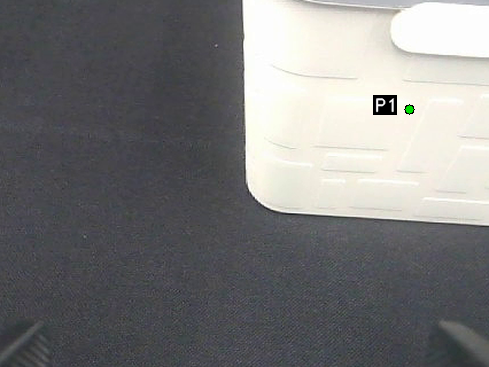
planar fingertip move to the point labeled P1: right 101 mm, then up 12 mm
